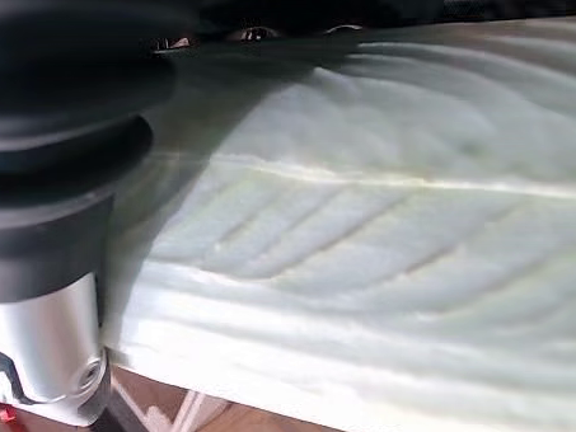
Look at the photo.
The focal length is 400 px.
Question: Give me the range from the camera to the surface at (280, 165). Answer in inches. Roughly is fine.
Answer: ~3 in

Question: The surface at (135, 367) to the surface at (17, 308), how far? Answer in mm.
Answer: ~28 mm

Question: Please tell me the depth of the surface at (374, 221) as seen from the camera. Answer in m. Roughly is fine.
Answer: ~0.06 m

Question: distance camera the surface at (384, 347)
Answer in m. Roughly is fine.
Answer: ~0.06 m

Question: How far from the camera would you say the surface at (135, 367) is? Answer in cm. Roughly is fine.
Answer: ~8 cm

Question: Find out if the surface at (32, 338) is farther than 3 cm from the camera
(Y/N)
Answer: Y

